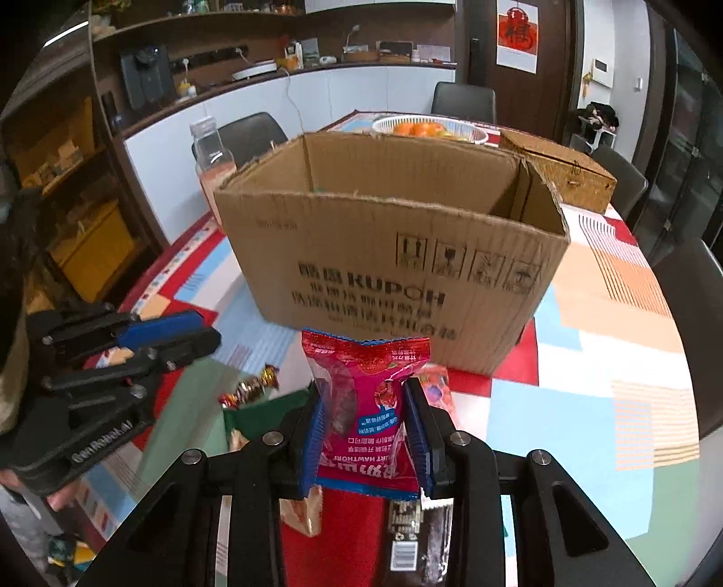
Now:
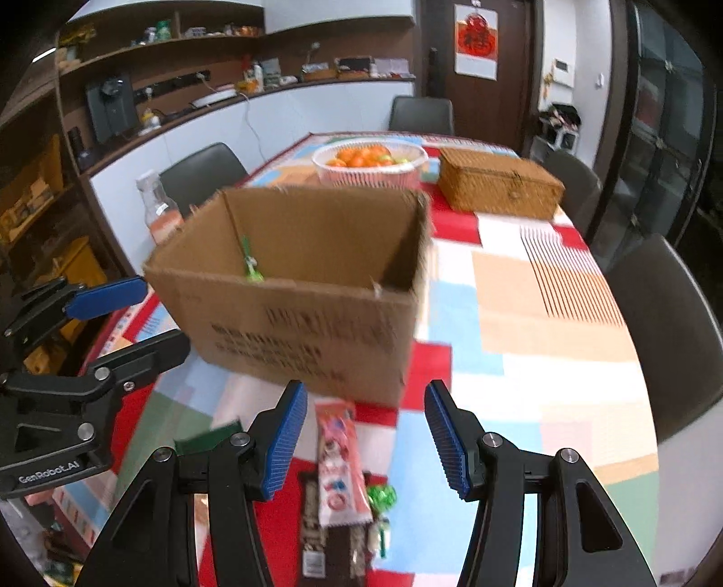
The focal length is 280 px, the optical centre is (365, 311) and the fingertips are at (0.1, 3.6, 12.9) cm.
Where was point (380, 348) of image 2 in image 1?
[518, 297]
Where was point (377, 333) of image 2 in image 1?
[524, 277]
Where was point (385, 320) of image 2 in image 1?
[539, 260]
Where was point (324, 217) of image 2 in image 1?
[419, 167]
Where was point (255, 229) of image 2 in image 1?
[335, 174]
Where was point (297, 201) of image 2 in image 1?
[389, 148]
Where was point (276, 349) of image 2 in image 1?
[384, 296]
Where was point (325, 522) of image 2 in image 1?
[421, 505]
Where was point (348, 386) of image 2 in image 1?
[454, 347]
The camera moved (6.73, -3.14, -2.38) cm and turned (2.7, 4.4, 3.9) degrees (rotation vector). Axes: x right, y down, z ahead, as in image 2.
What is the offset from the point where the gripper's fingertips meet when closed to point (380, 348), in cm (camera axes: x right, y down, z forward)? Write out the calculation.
In image 1: (518, 297)
Lens distortion: too large to triangulate
Estimated depth ≈ 17.5 cm
Right of the camera = (x − centre x) × depth / focal length = (380 − 365) × 17.5 / 280 = 0.9 cm
Down from the camera = (y − centre y) × depth / focal length = (348 − 311) × 17.5 / 280 = 2.3 cm
Offset = (right, down, depth) − fingertips = (0.9, 2.3, 17.5) − (0.1, 3.6, 12.9) = (0.8, -1.3, 4.6) cm
If I closed now, would that point be between the fingertips? no
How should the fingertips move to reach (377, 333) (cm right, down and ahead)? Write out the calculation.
In image 1: (524, 277)
Lens distortion: too large to triangulate
Estimated depth ≈ 16.4 cm
Right of the camera = (x − centre x) × depth / focal length = (377 − 365) × 16.4 / 280 = 0.7 cm
Down from the camera = (y − centre y) × depth / focal length = (333 − 311) × 16.4 / 280 = 1.3 cm
Offset = (right, down, depth) − fingertips = (0.7, 1.3, 16.4) − (0.1, 3.6, 12.9) = (0.6, -2.3, 3.5) cm
If I closed now, would that point be between the fingertips? no
